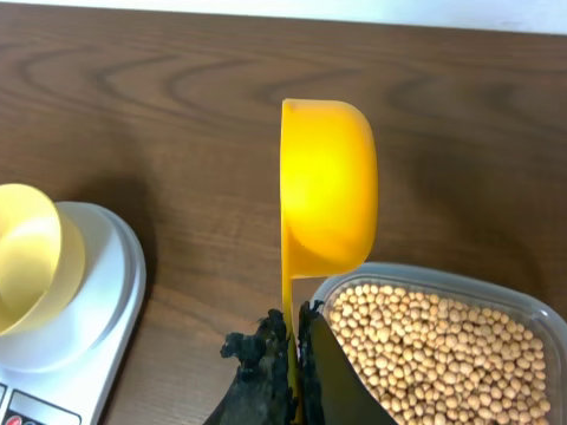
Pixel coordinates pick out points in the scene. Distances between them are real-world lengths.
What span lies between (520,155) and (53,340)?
1.384 feet

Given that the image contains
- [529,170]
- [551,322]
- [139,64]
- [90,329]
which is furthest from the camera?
[139,64]

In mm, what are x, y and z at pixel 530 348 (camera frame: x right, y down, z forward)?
(154, 85, 237)

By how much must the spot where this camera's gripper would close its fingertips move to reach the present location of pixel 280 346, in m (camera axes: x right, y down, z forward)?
(0.000, -0.005, -0.012)

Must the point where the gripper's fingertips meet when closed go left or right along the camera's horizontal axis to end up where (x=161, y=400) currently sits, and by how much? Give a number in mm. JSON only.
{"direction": "left", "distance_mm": 98}

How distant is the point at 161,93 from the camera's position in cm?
41.6

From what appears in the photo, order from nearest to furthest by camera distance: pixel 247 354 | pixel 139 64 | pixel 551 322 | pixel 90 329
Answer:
1. pixel 247 354
2. pixel 551 322
3. pixel 90 329
4. pixel 139 64

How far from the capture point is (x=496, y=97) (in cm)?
36.2

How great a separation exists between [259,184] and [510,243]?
0.221 m

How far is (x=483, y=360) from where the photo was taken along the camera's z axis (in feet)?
0.790

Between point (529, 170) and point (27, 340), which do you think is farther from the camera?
point (529, 170)

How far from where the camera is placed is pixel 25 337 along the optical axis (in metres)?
0.303

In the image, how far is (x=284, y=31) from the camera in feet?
1.387

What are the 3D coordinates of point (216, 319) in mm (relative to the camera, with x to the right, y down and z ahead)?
(-56, 90, 323)

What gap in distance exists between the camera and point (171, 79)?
0.421 metres

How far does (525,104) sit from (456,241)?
6.06 inches

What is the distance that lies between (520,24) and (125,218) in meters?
0.436

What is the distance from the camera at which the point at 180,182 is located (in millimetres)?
374

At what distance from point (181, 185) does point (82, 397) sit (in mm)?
195

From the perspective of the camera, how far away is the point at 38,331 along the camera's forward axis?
30.2 cm

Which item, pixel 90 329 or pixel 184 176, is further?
pixel 184 176

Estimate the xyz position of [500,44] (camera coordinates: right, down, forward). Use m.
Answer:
(0.218, -0.170, 0.382)

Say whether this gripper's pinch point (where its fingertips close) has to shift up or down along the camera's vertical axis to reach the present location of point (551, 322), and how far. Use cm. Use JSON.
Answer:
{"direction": "down", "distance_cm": 3.1}

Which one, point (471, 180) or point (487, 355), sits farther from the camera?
point (471, 180)

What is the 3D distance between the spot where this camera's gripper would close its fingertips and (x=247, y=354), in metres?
0.019

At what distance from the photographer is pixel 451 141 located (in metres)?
0.352

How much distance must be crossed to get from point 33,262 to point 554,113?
479 millimetres
